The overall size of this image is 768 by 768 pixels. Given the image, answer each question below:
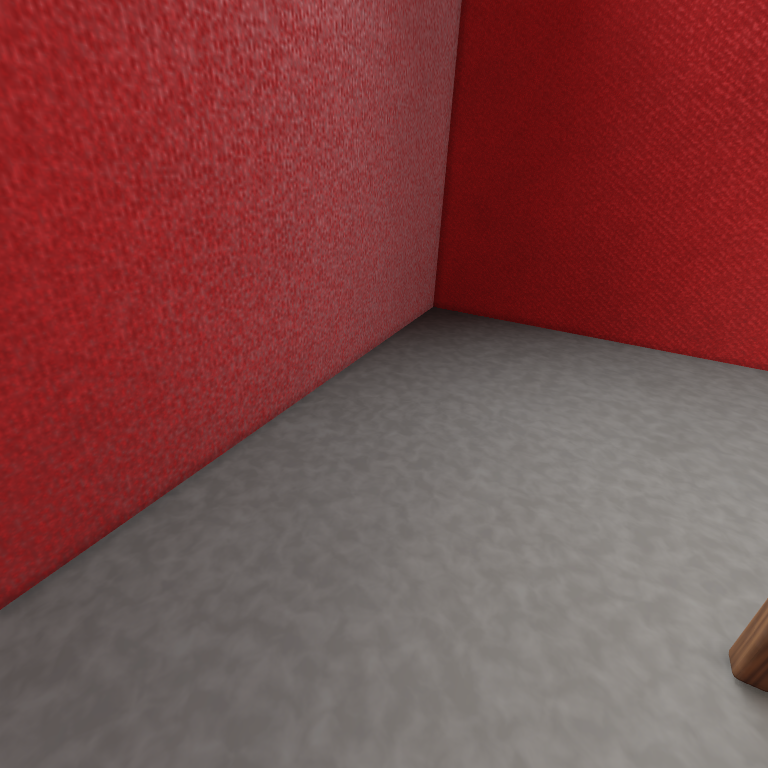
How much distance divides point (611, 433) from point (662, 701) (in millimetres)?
804

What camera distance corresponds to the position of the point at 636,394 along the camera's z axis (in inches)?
62.07

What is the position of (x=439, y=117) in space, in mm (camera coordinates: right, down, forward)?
(247, -1184, 1868)

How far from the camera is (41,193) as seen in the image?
0.669 meters

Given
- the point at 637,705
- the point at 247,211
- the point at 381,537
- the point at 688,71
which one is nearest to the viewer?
the point at 637,705

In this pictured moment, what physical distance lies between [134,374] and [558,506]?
3.378ft

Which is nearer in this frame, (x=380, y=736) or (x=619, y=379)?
(x=380, y=736)

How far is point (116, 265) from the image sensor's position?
799 millimetres

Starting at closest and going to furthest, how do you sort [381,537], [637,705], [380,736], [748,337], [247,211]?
[380,736] < [637,705] < [381,537] < [247,211] < [748,337]

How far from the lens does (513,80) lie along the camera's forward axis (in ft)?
5.914

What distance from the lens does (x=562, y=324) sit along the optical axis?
2119 mm

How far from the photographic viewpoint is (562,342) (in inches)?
78.94

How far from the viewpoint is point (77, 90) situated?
677 mm

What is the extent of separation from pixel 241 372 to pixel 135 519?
1.430ft

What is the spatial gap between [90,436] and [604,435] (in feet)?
4.515

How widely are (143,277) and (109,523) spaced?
540mm

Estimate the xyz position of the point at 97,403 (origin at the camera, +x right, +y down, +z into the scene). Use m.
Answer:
(-0.568, 0.039, 0.834)

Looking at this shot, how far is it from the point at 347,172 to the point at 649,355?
5.023 ft

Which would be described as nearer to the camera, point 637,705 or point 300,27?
point 637,705

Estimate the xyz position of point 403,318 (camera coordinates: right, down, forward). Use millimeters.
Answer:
(96, -324, 2079)

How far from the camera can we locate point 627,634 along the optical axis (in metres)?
0.771

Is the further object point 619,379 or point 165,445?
point 619,379

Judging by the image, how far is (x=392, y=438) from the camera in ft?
4.195
